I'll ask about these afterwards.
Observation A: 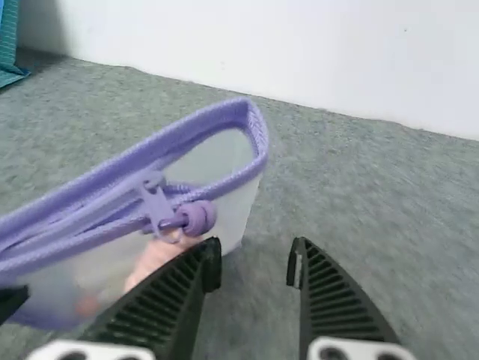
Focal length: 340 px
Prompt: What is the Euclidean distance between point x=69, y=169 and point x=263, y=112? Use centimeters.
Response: 27.2

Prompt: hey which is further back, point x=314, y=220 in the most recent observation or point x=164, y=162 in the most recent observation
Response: point x=314, y=220 in the most recent observation

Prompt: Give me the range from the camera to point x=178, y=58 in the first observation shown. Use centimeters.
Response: 53.7

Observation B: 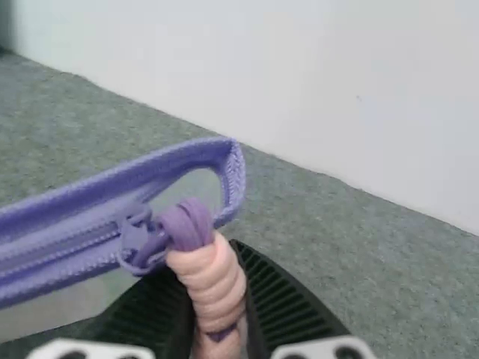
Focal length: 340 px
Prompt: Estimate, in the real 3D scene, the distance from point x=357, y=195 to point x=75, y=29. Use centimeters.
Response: 48.6

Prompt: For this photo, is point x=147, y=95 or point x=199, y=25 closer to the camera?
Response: point x=199, y=25

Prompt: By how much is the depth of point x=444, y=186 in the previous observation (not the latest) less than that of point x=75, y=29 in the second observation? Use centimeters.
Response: 6.6

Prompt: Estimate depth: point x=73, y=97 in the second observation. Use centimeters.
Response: 48.3

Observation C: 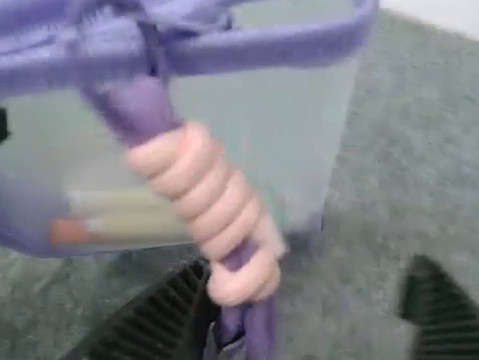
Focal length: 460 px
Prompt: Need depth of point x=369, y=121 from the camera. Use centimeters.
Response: 36.7

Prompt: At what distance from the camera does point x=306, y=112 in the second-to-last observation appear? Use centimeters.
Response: 49.6

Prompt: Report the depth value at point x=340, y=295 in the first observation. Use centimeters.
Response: 9.3

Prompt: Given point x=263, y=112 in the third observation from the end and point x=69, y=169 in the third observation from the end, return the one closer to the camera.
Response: point x=69, y=169 in the third observation from the end

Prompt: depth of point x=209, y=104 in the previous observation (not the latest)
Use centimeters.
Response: 51.8

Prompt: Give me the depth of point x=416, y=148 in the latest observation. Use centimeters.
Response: 35.1

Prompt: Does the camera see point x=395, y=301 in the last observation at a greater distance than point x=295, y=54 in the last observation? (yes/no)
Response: yes

